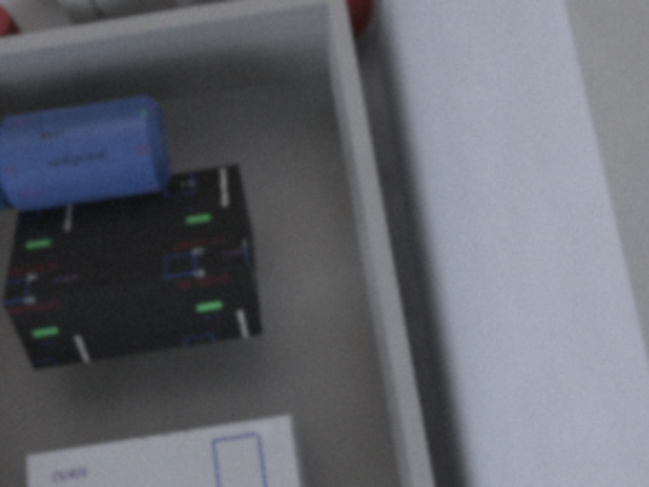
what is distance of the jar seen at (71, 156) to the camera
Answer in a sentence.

The z-distance from the camera to the jar seen at (71, 156) is 23.2 in.

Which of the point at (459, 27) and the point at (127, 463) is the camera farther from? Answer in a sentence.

Between the point at (459, 27) and the point at (127, 463), the object deeper in the scene is the point at (127, 463).

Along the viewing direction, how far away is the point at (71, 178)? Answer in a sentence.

The range from the camera to the point at (71, 178) is 23.4 in.

